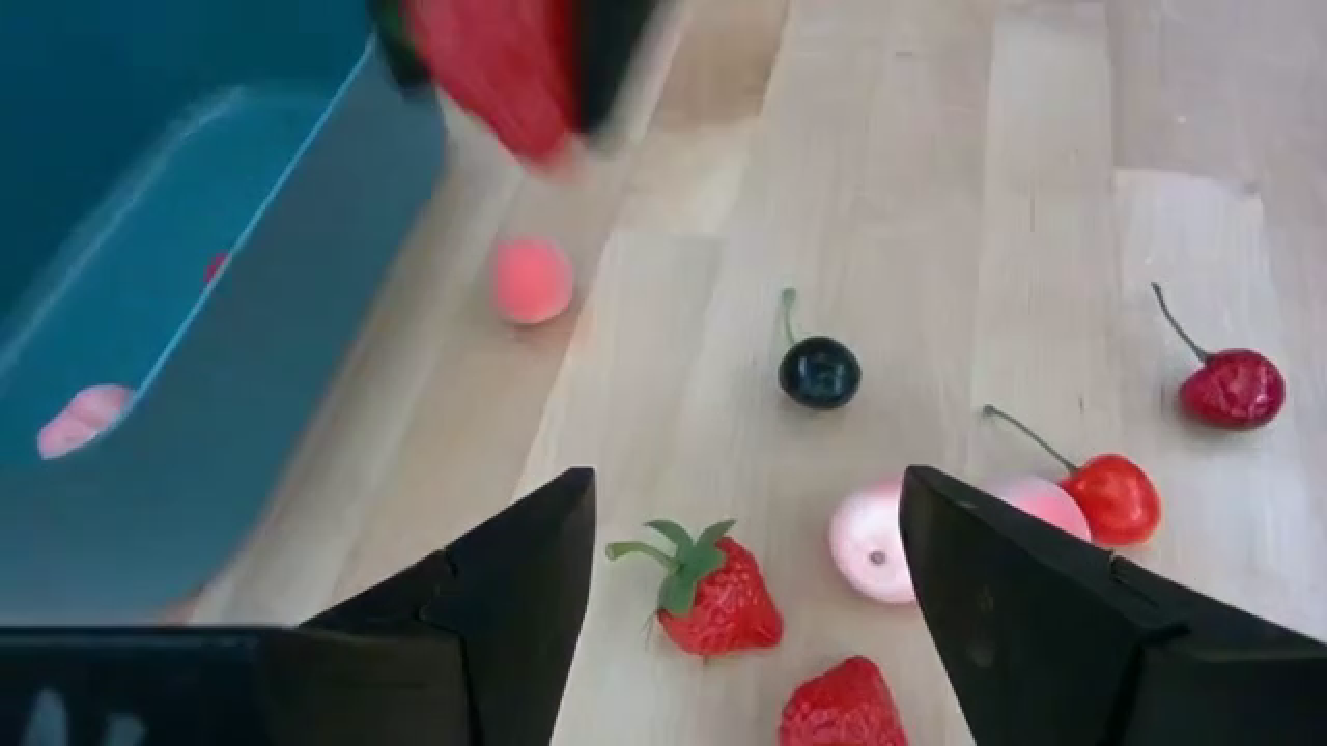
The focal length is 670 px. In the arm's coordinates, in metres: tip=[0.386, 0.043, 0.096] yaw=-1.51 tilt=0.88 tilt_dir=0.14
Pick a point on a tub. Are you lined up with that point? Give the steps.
Tub: pixel (214, 133)
Going straight down, the gripper lands at: (736, 599)
Gap right in the image ≈ -0.243 m
Gap up in the image ≈ 0.230 m
Image right, in the arm's axes = (cos(yaw), sin(yaw)) = (cos(-1.51), sin(-1.51)) = (0.061, -0.998)
Image up, in the arm's axes = (-sin(yaw), cos(yaw)) = (0.998, 0.061)
Move = gap right · image right + gap up · image up = -0.243 · (0.061, -0.998) + 0.230 · (0.998, 0.061) = (0.215, 0.257) m
Target = tip + move = (0.386, 0.043) + (0.215, 0.257) = (0.601, 0.300) m
Distance to move = √(0.215² + 0.257²) = 0.335 m
Lined up (within 0.02 m)? 0.335 ≥ 0.02, so no
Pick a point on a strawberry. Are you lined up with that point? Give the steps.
Strawberry: pixel (716, 612)
Going straight down, the gripper lands at: (736, 599)
Gap right in the image ≈ -0.005 m
Gap up in the image ≈ -0.003 m
Image right, in the arm's axes = (cos(yaw), sin(yaw)) = (cos(-1.51), sin(-1.51)) = (0.061, -0.998)
Image up, in the arm's axes = (-sin(yaw), cos(yaw)) = (0.998, 0.061)
Move = gap right · image right + gap up · image up = -0.005 · (0.061, -0.998) + (-0.003) · (0.998, 0.061) = (-0.003, 0.005) m
Target = tip + move = (0.386, 0.043) + (-0.003, 0.005) = (0.383, 0.048) m
Distance to move = √((-0.003)² + 0.005²) = 0.006 m
Lined up (within 0.02 m)? 0.006 < 0.02, so yes
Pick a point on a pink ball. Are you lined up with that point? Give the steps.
Pink ball: pixel (531, 268)
Going straight down, the gripper lands at: (736, 599)
Gap right in the image ≈ -0.067 m
Gap up in the image ≈ 0.117 m
Image right, in the arm's axes = (cos(yaw), sin(yaw)) = (cos(-1.51), sin(-1.51)) = (0.061, -0.998)
Image up, in the arm's axes = (-sin(yaw), cos(yaw)) = (0.998, 0.061)
Move = gap right · image right + gap up · image up = -0.067 · (0.061, -0.998) + 0.117 · (0.998, 0.061) = (0.113, 0.074) m
Target = tip + move = (0.386, 0.043) + (0.113, 0.074) = (0.499, 0.117) m
Distance to move = √(0.113² + 0.074²) = 0.135 m
Lined up (within 0.02 m)? 0.135 ≥ 0.02, so no
